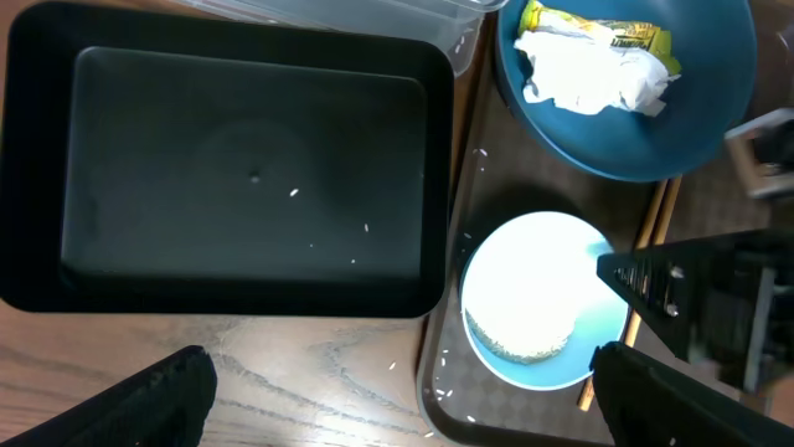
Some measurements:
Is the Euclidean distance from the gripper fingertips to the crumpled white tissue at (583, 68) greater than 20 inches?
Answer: no
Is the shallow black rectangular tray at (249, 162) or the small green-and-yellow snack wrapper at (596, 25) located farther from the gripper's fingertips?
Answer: the small green-and-yellow snack wrapper
